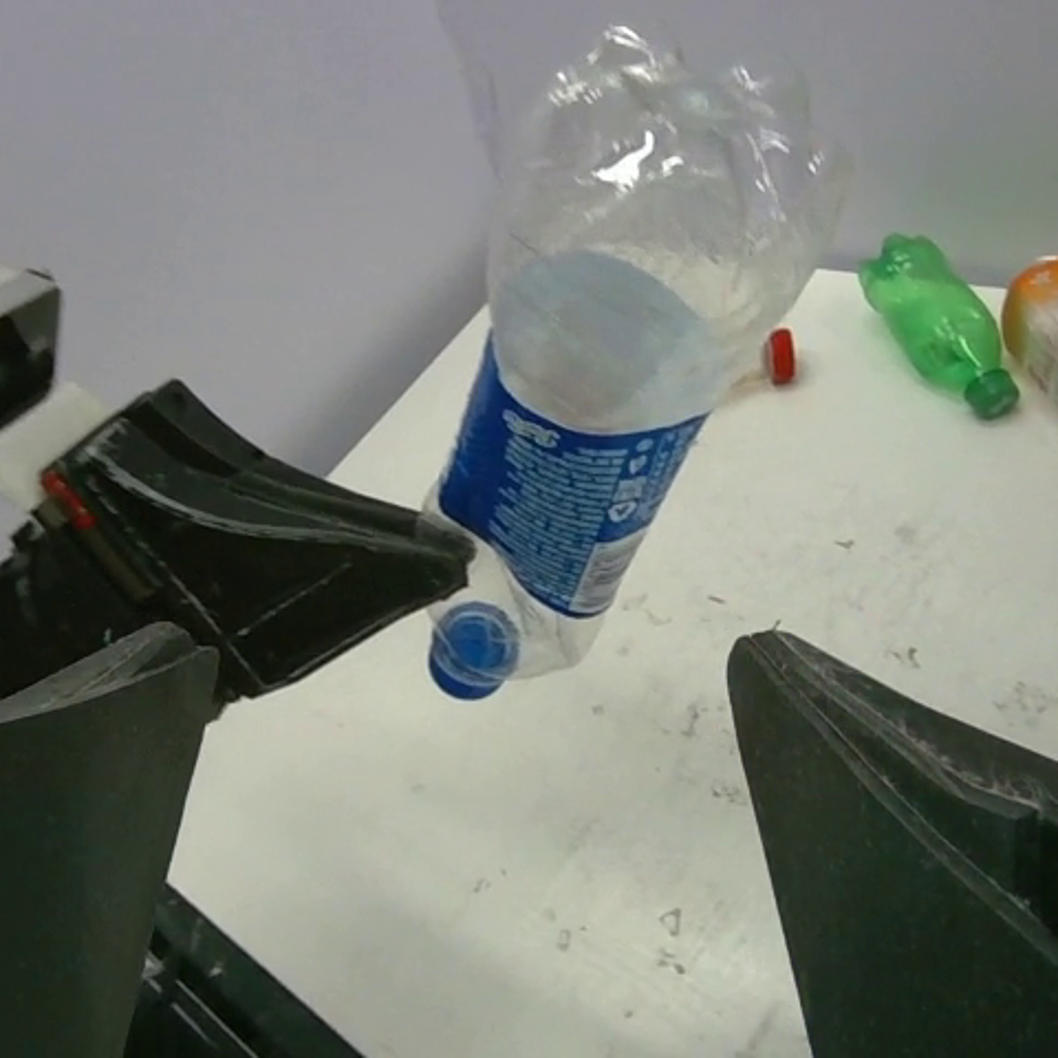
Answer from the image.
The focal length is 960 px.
Distance to the camera of the green-capped bottle, compared with the blue cap at pixel (474, 633): farther.
The answer for where the blue cap at pixel (474, 633) is vertically in the image relative to the green-capped bottle is down.
Centring the green-capped bottle horizontally in the photo means moving it to the left.
The side of the image the blue cap at pixel (474, 633) must move toward to reach the green-capped bottle is the right.
